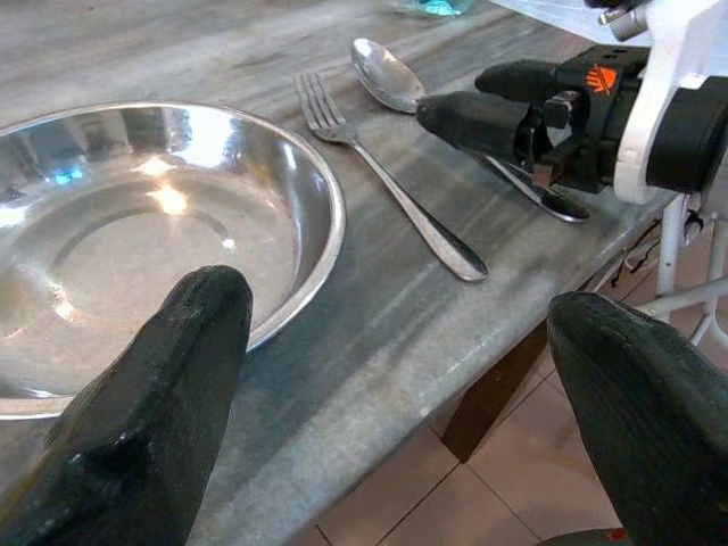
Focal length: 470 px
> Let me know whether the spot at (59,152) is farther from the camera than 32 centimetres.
no
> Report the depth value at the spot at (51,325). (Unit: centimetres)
Looks like 16.8 centimetres.
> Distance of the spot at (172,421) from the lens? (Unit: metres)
Approximately 0.063 metres.
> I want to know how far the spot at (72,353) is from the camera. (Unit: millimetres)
Roughly 160 millimetres from the viewpoint.
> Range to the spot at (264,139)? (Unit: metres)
0.217 metres from the camera.
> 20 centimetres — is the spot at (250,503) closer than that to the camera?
yes
